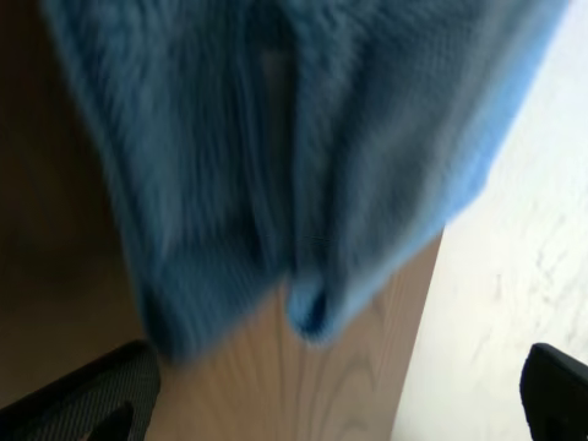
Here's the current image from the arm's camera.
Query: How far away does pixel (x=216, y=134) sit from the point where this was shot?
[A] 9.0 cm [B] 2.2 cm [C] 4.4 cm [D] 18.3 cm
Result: A
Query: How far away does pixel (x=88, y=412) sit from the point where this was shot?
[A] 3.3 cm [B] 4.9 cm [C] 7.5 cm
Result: C
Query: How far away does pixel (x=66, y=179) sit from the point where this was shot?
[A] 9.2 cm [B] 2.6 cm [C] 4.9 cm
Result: A
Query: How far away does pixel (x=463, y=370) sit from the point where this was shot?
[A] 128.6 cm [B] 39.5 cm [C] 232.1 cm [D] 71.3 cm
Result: B
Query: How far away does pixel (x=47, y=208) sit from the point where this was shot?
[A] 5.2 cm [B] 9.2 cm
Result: B
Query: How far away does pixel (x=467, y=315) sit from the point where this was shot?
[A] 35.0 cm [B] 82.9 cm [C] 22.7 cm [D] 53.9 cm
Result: A
